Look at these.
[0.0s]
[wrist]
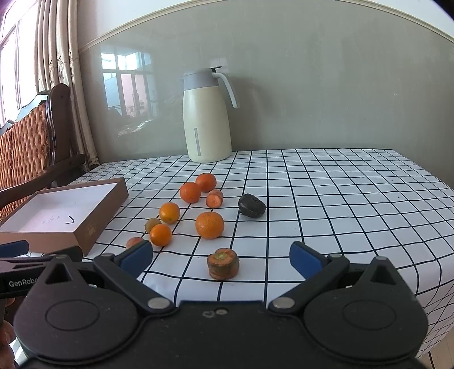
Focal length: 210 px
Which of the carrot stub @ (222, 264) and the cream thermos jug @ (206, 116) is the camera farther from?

the cream thermos jug

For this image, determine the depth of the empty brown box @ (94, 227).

30.4 centimetres

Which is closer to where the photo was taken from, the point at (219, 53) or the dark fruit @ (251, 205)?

the dark fruit @ (251, 205)

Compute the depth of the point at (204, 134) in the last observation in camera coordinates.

57.2 centimetres

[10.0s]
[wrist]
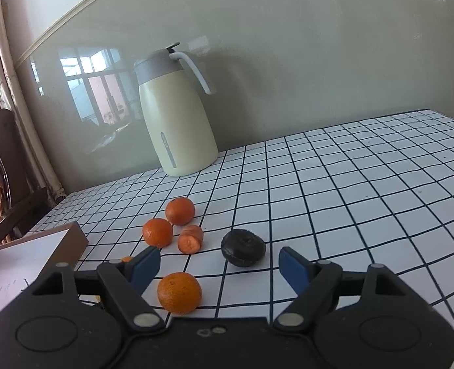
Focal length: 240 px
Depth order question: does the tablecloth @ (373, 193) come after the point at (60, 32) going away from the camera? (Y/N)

N

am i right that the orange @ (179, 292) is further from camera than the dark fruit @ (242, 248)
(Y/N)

N

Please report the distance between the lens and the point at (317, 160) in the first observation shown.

53.5 centimetres

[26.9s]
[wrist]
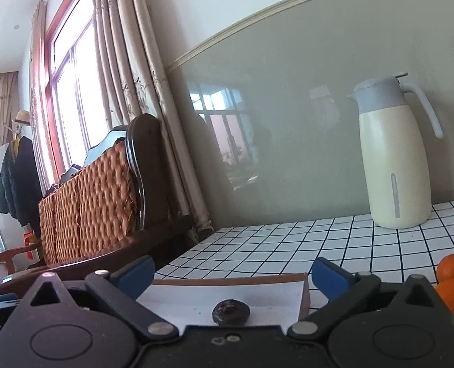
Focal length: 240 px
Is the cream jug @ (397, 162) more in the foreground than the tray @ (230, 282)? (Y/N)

N

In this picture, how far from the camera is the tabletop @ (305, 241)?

45.7 centimetres

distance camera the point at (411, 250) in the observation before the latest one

17.2 centimetres

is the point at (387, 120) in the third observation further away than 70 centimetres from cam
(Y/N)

N

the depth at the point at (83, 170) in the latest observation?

90.5 centimetres

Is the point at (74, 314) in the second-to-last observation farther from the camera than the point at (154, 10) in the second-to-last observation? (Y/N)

N

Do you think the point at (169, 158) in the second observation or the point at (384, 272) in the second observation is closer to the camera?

the point at (384, 272) in the second observation

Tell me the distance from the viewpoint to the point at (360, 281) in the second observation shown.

7.7 centimetres

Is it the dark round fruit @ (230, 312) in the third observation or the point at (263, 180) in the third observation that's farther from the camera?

the point at (263, 180) in the third observation

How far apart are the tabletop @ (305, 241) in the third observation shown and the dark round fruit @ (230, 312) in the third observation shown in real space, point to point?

25.4 centimetres

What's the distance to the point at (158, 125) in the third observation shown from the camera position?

74.7 centimetres

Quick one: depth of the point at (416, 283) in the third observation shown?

6.5 centimetres

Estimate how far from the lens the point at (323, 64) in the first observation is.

53.5 centimetres

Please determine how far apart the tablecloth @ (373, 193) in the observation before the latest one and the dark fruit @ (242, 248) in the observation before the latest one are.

18.2 centimetres

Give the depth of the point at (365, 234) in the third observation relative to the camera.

39.3 centimetres

